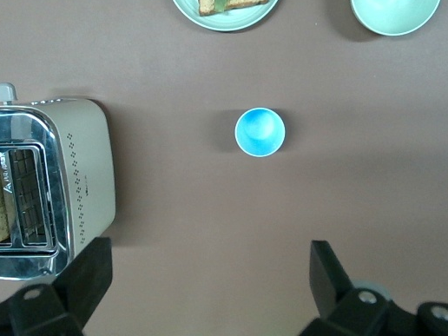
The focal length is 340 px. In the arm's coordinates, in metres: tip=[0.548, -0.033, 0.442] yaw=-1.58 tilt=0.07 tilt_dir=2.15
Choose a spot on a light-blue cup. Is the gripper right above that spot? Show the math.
Light-blue cup: at (260, 132)
Going straight down, the gripper lands at: (239, 140)
Error right in the image ≈ 0.034 m
Error up in the image ≈ 0.003 m
Image right, in the arm's axes = (cos(yaw), sin(yaw)) = (cos(-1.58), sin(-1.58)) = (-0.009, -1.000)
Image up, in the arm's axes = (-sin(yaw), cos(yaw)) = (1.000, -0.009)
Move = error right · image right + error up · image up = 0.034 · (-0.009, -1.000) + 0.003 · (1.000, -0.009) = (0.003, -0.034) m
Goal = tip + move = (0.548, -0.033) + (0.003, -0.034) = (0.551, -0.067) m
Length of the move = √(0.003² + (-0.034)²) = 0.034 m
Lined up (within 0.02 m)? 0.034 ≥ 0.02, so no
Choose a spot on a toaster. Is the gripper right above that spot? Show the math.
Toaster: at (49, 145)
Going straight down, the gripper lands at: (239, 140)
Error right in the image ≈ -0.245 m
Error up in the image ≈ 0.014 m
Image right, in the arm's axes = (cos(yaw), sin(yaw)) = (cos(-1.58), sin(-1.58)) = (-0.009, -1.000)
Image up, in the arm's axes = (-sin(yaw), cos(yaw)) = (1.000, -0.009)
Move = error right · image right + error up · image up = -0.245 · (-0.009, -1.000) + 0.014 · (1.000, -0.009) = (0.016, 0.245) m
Goal = tip + move = (0.548, -0.033) + (0.016, 0.245) = (0.564, 0.212) m
Length of the move = √(0.016² + 0.245²) = 0.246 m
Lined up (within 0.02 m)? 0.246 ≥ 0.02, so no
